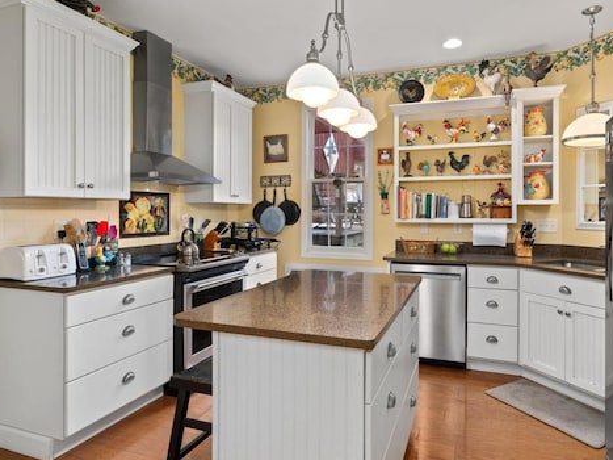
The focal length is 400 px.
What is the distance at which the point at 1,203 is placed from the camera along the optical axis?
8.14 ft

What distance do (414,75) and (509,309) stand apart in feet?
7.64

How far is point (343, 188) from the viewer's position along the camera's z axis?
424 cm

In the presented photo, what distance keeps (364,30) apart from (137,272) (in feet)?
7.85

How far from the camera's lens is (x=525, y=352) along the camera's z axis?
3.05m

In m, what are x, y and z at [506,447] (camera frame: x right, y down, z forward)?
(1.13, 1.22, 2.23)

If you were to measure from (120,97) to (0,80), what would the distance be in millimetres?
669

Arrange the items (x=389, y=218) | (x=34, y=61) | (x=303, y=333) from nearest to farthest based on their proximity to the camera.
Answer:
(x=303, y=333) → (x=34, y=61) → (x=389, y=218)

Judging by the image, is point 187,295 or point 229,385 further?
point 187,295

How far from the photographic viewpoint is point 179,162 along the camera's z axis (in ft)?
10.9

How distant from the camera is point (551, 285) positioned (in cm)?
282

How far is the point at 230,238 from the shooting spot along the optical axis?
4299 millimetres

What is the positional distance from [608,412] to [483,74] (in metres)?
2.75

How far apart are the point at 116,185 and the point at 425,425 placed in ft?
8.45

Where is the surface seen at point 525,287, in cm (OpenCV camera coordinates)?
(172, 44, 302)

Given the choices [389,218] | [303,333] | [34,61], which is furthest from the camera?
[389,218]

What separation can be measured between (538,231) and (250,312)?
2992 millimetres

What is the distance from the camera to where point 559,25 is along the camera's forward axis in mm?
2830

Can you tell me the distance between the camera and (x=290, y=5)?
267cm

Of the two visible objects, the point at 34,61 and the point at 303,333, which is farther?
the point at 34,61

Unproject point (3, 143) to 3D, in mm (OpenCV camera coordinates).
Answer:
(-1680, -485, 2344)

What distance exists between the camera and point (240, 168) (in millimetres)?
4229

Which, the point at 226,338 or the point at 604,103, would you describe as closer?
the point at 226,338
